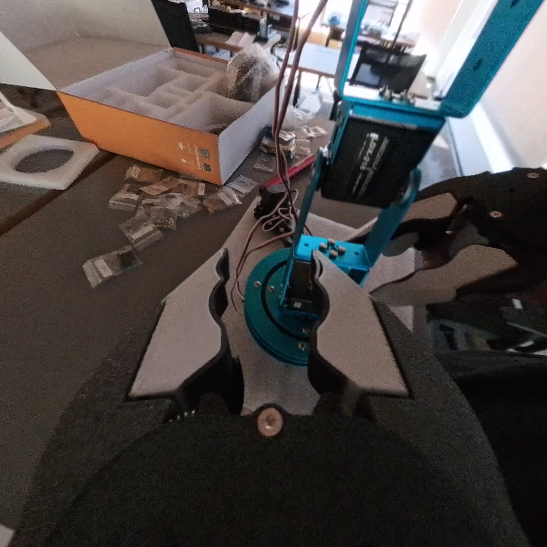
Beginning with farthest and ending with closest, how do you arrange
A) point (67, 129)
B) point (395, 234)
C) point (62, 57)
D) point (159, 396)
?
point (62, 57) → point (67, 129) → point (395, 234) → point (159, 396)

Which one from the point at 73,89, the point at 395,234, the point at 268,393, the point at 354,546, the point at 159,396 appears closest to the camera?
the point at 354,546

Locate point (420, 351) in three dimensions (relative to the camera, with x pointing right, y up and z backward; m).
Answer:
(0.047, -0.025, -0.073)

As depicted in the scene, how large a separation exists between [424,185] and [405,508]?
3.012 meters

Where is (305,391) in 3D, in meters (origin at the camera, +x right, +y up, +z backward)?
(0.034, -0.124, -0.242)

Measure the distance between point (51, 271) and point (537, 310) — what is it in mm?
1458

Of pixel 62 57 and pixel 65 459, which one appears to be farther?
pixel 62 57

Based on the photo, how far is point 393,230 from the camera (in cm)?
13.7

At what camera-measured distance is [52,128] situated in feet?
1.504

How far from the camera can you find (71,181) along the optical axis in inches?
14.78

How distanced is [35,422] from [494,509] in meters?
0.313

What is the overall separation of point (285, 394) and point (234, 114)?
1.712ft

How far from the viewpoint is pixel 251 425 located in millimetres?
51

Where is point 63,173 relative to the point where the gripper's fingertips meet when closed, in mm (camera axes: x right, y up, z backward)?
(-337, 147, -216)

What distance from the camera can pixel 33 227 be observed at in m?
0.321

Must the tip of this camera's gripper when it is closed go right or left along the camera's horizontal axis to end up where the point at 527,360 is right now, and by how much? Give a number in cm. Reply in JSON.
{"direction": "right", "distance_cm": 26.7}

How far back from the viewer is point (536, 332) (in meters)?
0.852

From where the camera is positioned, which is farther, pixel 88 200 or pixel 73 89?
pixel 73 89

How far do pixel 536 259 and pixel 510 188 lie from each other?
0.058 m

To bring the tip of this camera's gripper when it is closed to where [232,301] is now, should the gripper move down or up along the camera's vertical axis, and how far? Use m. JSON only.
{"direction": "down", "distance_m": 0.050}

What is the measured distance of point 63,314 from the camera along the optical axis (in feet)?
0.850

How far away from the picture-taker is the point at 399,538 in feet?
0.122

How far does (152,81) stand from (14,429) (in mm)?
642

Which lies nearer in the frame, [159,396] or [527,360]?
[159,396]

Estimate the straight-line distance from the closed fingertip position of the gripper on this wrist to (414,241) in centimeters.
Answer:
14.1

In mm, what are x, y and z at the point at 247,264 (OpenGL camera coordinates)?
(-37, 13, -324)

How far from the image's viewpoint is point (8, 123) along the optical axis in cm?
87.3
